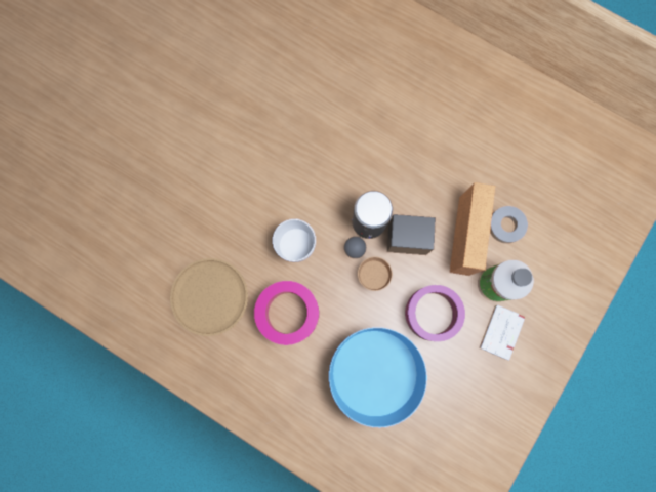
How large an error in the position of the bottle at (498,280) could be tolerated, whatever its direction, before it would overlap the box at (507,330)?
about 6 mm
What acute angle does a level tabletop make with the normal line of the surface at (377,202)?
about 90°
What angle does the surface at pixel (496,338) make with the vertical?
about 90°
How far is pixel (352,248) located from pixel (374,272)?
about 70 mm
